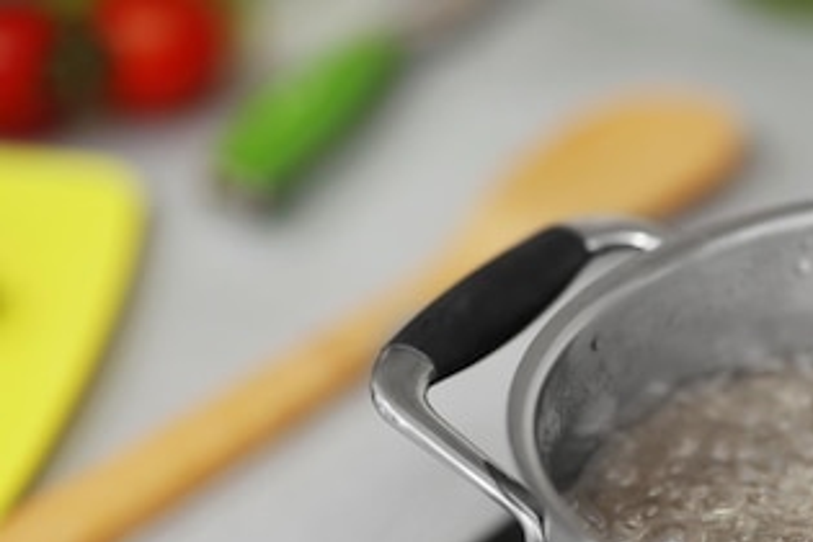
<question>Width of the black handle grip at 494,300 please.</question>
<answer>1.9 centimetres</answer>
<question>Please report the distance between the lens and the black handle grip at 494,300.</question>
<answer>94.6 centimetres</answer>
